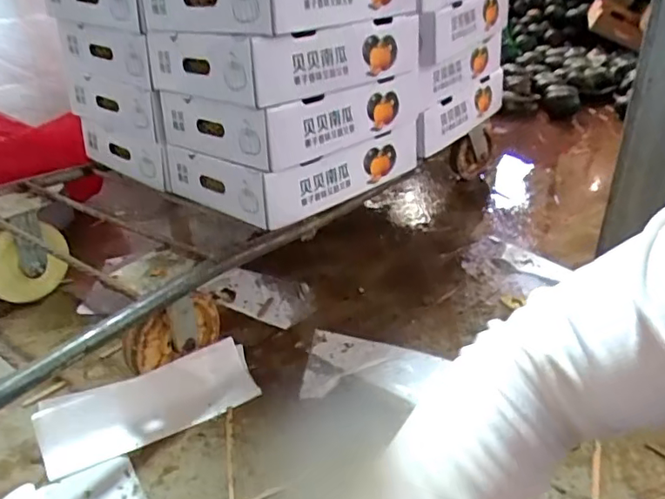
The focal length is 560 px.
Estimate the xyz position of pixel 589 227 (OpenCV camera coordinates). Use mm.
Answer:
(502, -42, 1087)

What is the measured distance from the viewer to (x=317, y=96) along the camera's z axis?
2.535ft

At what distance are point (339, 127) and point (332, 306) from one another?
28.6 centimetres

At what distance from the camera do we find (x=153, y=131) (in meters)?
0.903

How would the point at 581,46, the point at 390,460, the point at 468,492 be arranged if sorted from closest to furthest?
the point at 468,492
the point at 390,460
the point at 581,46

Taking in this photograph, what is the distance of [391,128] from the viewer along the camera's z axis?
2.949 ft

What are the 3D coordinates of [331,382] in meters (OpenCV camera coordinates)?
(-0.002, 0.177, 0.739)

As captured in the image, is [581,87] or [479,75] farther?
[581,87]

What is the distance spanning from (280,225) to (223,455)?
324 mm

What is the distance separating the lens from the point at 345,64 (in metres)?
0.776

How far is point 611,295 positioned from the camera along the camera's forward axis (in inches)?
9.85

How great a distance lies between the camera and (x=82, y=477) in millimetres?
635

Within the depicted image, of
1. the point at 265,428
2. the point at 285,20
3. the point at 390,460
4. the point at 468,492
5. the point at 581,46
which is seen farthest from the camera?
the point at 581,46

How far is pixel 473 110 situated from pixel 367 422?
67.9 centimetres

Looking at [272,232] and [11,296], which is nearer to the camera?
[272,232]

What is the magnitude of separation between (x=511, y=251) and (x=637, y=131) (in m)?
0.473

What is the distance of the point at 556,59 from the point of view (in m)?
2.161

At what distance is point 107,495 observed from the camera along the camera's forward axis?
61.3cm

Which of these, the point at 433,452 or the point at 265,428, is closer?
the point at 433,452

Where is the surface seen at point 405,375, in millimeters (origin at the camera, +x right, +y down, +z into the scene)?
(98, 169, 748)

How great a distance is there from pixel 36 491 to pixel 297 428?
297mm

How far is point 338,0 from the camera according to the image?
0.726 m

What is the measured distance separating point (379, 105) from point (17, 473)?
68.4 centimetres
